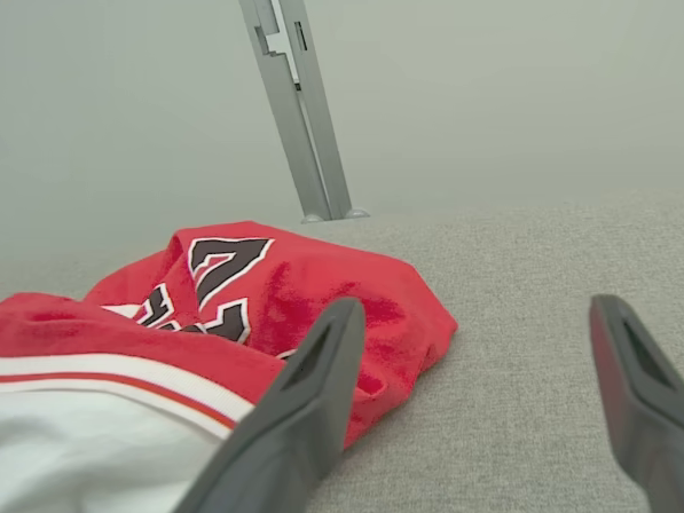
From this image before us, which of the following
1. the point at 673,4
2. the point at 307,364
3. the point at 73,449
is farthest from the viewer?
the point at 673,4

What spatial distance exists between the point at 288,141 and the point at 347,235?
0.390 m

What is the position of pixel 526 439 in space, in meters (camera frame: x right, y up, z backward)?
(0.079, -0.080, -0.233)

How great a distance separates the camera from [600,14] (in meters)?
0.658

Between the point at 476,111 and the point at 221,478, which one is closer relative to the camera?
the point at 221,478

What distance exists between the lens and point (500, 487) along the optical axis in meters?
0.217

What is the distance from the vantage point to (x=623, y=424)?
7.8 cm

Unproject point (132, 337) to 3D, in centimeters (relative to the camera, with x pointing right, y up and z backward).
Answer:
(-8.1, -3.2, -24.3)

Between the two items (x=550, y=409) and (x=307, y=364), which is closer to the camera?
(x=307, y=364)

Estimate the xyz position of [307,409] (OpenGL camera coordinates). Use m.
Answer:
(-0.005, -0.022, -0.083)

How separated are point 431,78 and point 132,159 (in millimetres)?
442

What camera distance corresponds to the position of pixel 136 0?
0.766 metres

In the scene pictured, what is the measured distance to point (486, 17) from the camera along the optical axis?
27.06 inches

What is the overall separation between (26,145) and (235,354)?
78.9 centimetres

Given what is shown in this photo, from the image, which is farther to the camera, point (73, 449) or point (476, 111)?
point (476, 111)

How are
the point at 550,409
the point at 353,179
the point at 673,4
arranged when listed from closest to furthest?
the point at 550,409 < the point at 673,4 < the point at 353,179

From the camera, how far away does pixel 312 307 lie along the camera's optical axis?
0.887ft

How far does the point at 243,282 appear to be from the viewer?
0.912 feet

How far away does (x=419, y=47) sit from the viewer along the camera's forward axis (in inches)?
28.39

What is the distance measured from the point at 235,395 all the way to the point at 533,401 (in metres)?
0.131

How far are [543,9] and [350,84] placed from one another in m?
0.264

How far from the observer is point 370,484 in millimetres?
235

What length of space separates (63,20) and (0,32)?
0.092 metres
